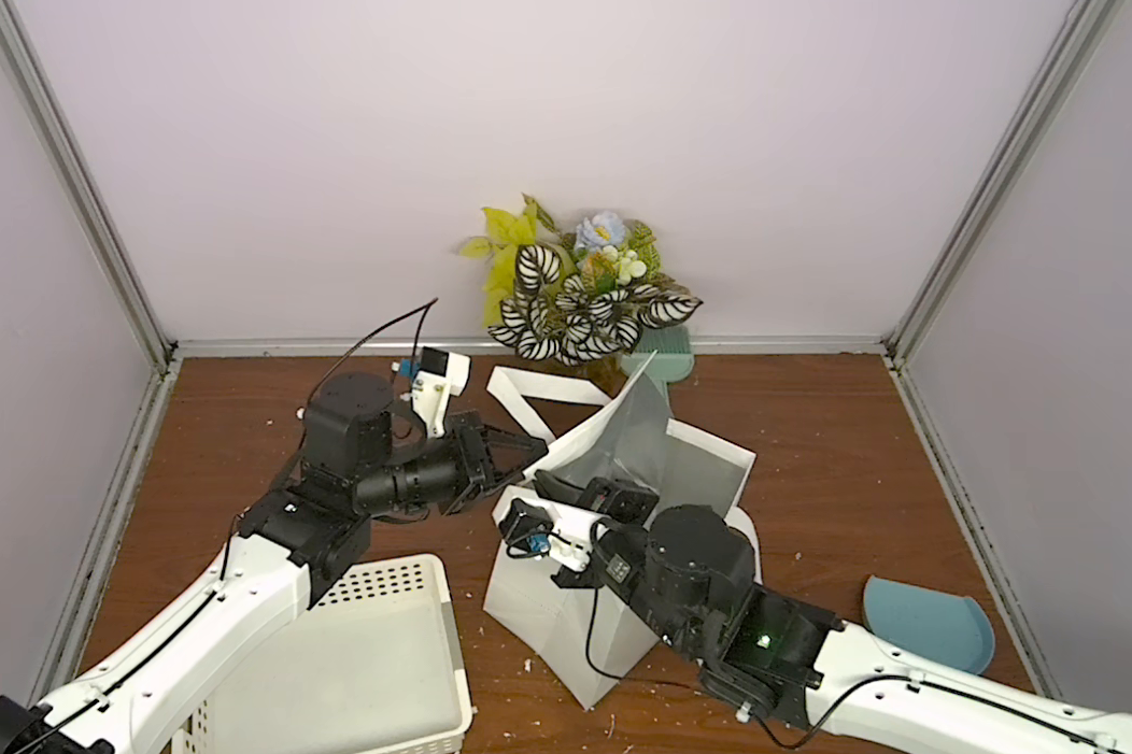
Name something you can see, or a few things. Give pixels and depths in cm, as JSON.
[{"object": "artificial potted plant", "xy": [584, 295], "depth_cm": 94.7}]
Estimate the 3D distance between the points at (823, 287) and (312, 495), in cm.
89.1
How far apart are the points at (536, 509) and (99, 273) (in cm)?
82.7
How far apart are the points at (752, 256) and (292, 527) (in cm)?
82.5
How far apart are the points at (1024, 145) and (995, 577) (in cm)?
55.0
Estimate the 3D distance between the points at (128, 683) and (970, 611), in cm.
93.2
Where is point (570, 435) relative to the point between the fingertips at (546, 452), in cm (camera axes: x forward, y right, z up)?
2.1, 2.5, 1.5
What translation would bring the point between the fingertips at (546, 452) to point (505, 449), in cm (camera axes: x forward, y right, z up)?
-0.6, -3.8, 0.3
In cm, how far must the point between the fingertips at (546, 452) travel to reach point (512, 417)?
5.3
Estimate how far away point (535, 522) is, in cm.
59.1
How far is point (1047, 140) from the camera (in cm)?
95.3
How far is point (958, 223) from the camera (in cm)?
107.3
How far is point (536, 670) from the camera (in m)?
0.899
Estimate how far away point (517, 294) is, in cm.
93.9
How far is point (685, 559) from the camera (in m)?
0.527
